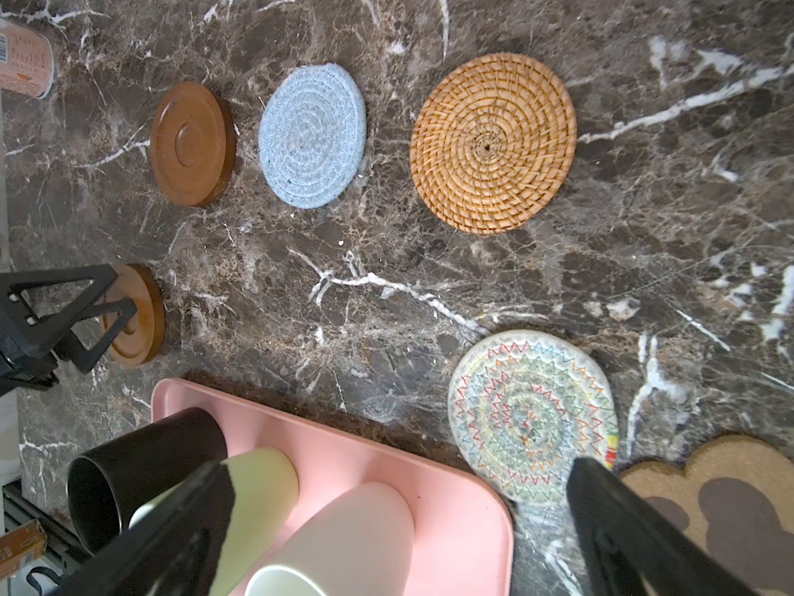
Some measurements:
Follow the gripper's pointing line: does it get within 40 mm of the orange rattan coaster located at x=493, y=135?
no
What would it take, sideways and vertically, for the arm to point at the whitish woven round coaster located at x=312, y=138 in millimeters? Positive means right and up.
-73, 56
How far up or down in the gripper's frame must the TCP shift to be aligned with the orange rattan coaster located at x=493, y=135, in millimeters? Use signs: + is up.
63
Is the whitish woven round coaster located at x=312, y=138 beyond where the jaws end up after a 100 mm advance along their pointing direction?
yes
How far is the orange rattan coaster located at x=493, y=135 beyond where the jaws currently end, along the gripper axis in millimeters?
182
